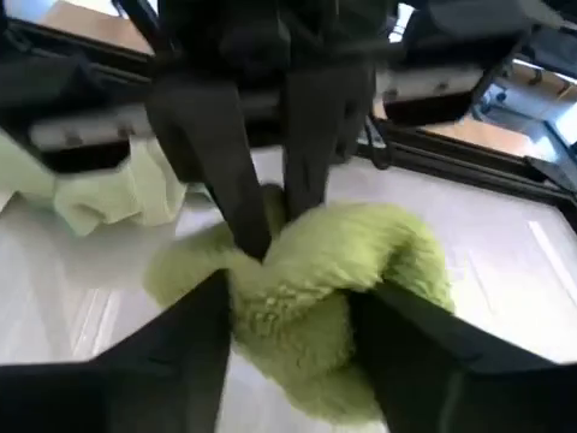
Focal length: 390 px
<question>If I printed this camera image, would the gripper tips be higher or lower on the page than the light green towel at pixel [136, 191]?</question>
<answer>lower</answer>
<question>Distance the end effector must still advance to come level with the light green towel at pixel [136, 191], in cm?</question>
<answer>16.0 centimeters</answer>
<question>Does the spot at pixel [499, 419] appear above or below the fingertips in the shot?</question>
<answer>below</answer>
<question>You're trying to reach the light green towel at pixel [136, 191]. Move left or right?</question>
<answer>left</answer>
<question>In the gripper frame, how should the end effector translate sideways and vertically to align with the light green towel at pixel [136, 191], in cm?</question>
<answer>left 9.5 centimeters / down 2.1 centimeters</answer>
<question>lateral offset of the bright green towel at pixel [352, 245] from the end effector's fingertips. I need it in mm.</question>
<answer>right 11 millimeters</answer>
